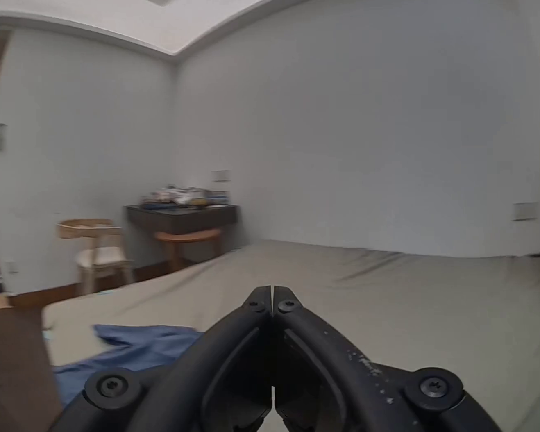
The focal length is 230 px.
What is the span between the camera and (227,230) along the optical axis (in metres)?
1.995

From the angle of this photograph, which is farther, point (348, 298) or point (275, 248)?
point (275, 248)

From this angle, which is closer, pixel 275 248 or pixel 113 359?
pixel 113 359

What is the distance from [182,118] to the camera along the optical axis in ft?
7.101

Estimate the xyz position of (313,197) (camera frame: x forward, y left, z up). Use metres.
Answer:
(1.497, -0.282, 0.117)

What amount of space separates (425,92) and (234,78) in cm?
148.9

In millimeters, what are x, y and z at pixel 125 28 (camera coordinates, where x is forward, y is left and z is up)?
(1519, 1507, 1830)

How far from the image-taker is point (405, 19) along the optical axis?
3.023 feet

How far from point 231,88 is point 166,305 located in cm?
171.5

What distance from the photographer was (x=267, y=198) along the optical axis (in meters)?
1.708

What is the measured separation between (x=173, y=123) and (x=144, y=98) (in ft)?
1.428

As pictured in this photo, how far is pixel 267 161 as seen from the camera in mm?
1654

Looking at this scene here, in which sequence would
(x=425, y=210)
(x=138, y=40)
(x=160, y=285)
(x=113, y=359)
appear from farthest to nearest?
(x=138, y=40) → (x=425, y=210) → (x=160, y=285) → (x=113, y=359)

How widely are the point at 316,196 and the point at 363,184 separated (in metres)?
0.324

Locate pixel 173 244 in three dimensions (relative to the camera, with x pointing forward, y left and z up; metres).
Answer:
(1.367, 0.600, -0.186)

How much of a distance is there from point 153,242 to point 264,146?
151.0cm

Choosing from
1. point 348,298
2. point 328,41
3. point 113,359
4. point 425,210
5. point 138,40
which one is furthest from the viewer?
point 138,40

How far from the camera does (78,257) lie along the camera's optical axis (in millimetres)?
1303

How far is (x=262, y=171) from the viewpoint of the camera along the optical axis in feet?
5.565

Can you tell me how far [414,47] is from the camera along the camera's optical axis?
94.9 centimetres

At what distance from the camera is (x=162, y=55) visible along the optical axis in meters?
1.957

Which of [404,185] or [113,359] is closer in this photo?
[113,359]

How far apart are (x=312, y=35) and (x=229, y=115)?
3.056 ft
